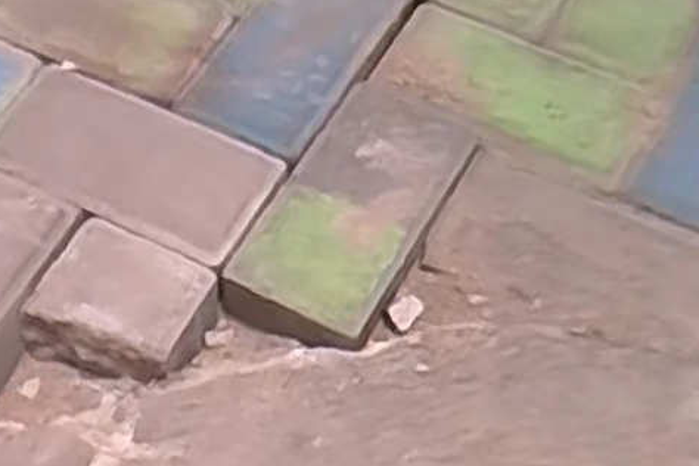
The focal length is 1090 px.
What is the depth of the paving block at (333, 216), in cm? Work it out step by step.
Edges: (421, 103), (276, 333)
True span ≈ 19.2 cm
Span in pixels = √((421 - 276)² + (333 - 103)²) = 272 px
Depth = focal length · true span / span in pixels = 1090 · 19.2 / 272 = 76.9 cm
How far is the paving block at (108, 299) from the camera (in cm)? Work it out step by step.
Edges: (43, 275), (202, 345)
True span ≈ 11.6 cm
Span in pixels = √((202 - 43)² + (345 - 275)²) = 174 px
Depth = focal length · true span / span in pixels = 1090 · 11.6 / 174 = 72.7 cm
